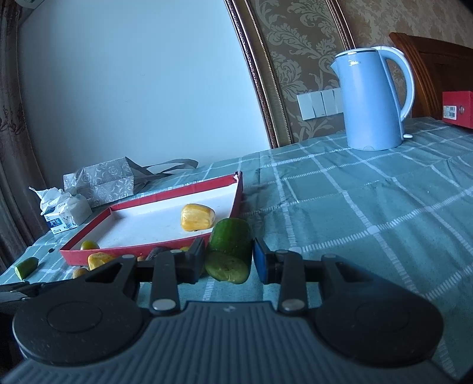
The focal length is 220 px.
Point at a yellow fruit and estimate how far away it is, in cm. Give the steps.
Pixel: (196, 216)
Edges: (181, 217), (215, 217)
Size in pixels = 215 − 181 = 34 px
True size ≈ 5.0 cm
Depth = focal length × true size ÷ size in pixels = 220 × 5.0 ÷ 34 = 32.4 cm
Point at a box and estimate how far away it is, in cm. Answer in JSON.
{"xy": [133, 227], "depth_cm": 38.7}
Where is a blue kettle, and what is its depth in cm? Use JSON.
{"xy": [373, 115], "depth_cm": 38.1}
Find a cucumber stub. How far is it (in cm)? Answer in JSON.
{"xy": [224, 267], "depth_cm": 12.5}
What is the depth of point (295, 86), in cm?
65.2
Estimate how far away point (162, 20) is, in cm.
65.7
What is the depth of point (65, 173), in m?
0.942
